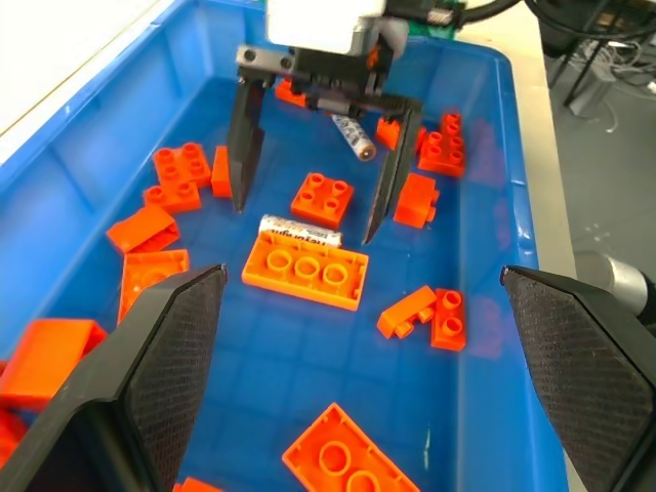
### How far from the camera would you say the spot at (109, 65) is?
21.4 cm.

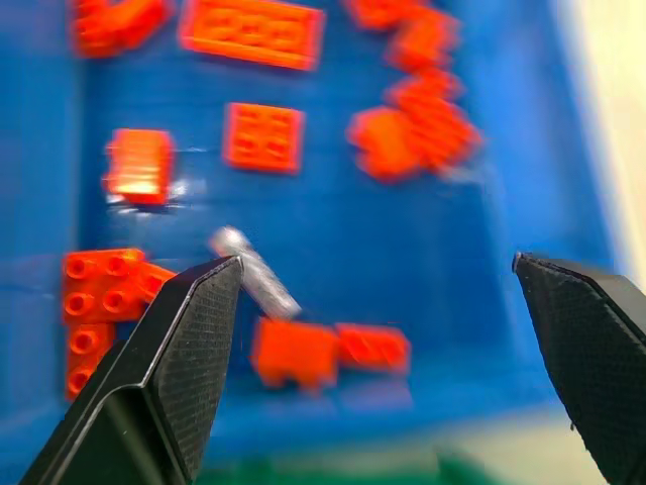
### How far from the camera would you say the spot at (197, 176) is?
18.2 cm.

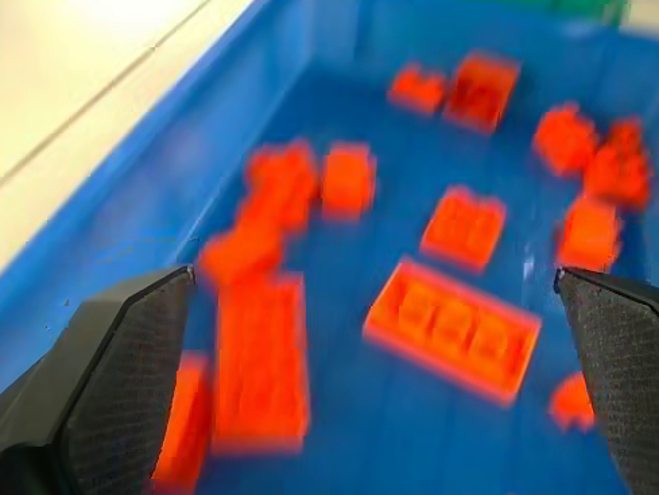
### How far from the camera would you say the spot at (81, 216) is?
16.7 cm.

